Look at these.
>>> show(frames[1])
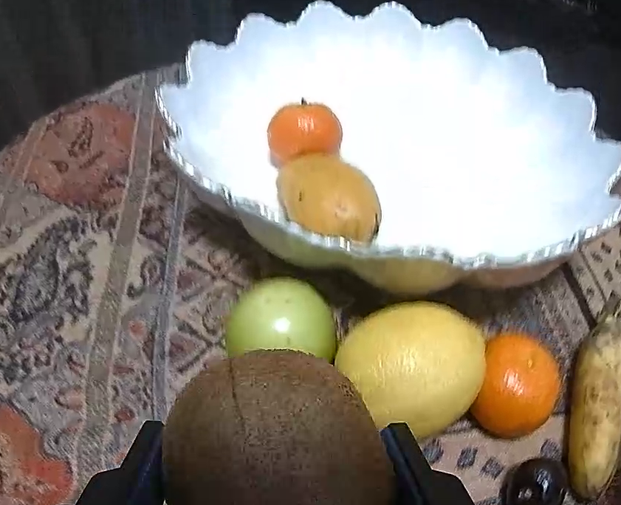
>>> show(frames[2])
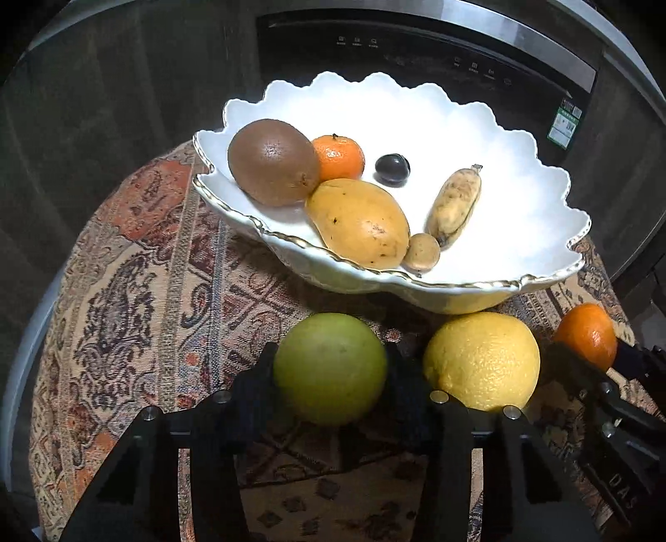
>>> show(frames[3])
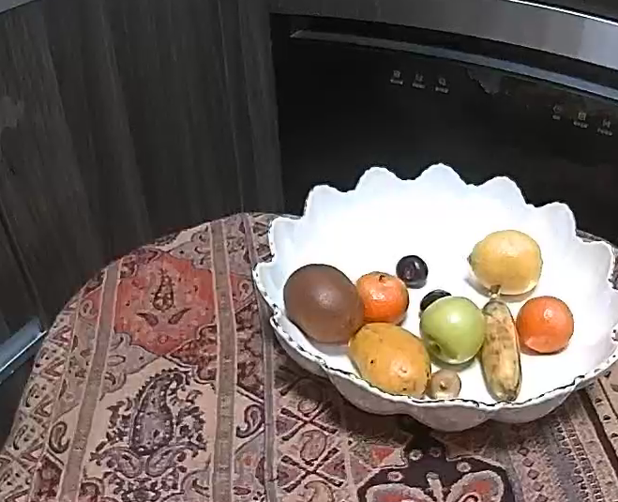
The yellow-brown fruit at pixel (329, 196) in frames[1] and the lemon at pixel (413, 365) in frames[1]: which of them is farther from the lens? the yellow-brown fruit
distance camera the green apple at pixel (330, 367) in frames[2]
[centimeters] approx. 8.5 cm
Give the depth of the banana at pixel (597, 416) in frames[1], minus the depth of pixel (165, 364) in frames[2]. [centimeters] 5.0 cm
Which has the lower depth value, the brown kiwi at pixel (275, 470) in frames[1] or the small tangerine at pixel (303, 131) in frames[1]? the brown kiwi
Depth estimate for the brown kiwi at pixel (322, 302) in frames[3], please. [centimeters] approx. 39.9 cm
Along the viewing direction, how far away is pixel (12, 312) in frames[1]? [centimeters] approx. 21.7 cm
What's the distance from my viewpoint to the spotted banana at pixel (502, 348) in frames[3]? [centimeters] approx. 39.2 cm
